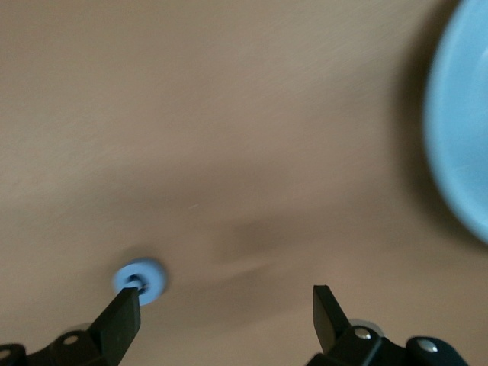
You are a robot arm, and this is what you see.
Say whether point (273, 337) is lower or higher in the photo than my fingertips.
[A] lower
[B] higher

A

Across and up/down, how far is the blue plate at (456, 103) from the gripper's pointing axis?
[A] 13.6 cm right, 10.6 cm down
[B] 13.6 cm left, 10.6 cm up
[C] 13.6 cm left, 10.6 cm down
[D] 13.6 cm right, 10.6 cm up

D

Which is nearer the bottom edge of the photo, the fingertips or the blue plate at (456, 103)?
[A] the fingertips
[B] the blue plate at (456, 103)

A

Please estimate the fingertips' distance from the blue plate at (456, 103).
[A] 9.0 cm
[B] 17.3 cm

B

